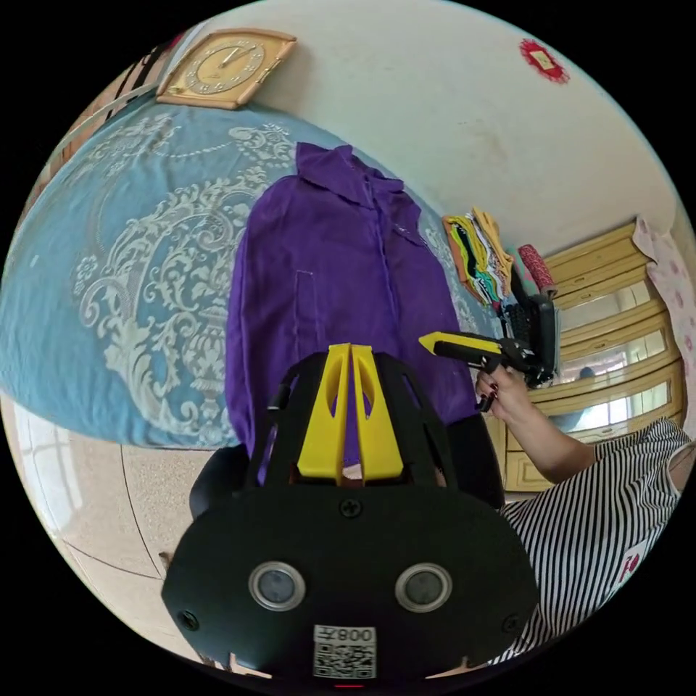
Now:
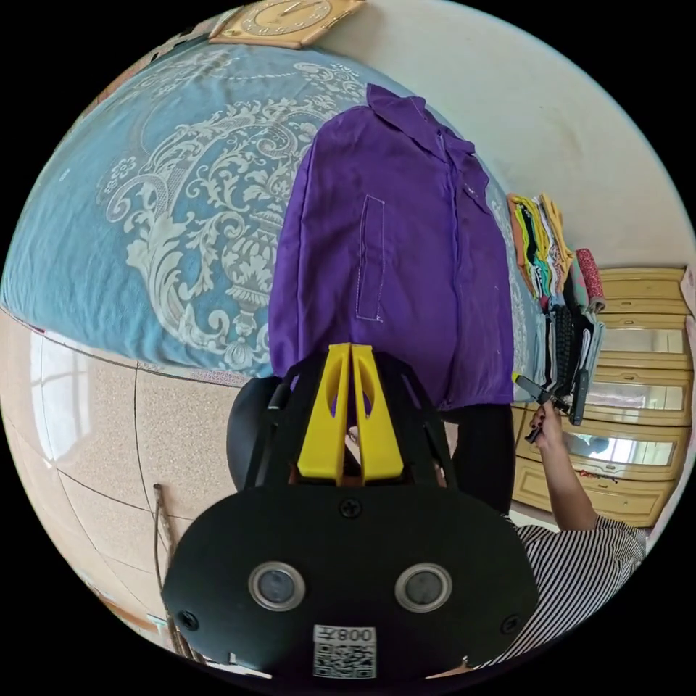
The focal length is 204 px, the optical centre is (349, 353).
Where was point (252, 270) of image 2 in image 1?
[208, 362]
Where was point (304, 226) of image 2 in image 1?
[243, 318]
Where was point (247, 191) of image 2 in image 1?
[194, 289]
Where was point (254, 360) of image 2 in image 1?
[223, 436]
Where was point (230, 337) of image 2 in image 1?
[201, 421]
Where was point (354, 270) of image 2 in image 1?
[293, 345]
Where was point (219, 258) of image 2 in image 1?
[180, 357]
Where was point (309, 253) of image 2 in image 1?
[251, 342]
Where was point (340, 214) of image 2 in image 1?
[274, 297]
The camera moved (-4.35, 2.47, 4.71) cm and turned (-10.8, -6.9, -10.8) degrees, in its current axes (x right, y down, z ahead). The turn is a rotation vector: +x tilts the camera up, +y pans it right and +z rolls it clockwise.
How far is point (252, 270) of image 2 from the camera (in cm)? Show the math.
In image 1: (208, 362)
Lens distortion: too large to triangulate
Estimated depth ≈ 18.6 cm
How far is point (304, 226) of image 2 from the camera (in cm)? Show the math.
In image 1: (243, 318)
Lens distortion: too large to triangulate
Estimated depth ≈ 19.0 cm
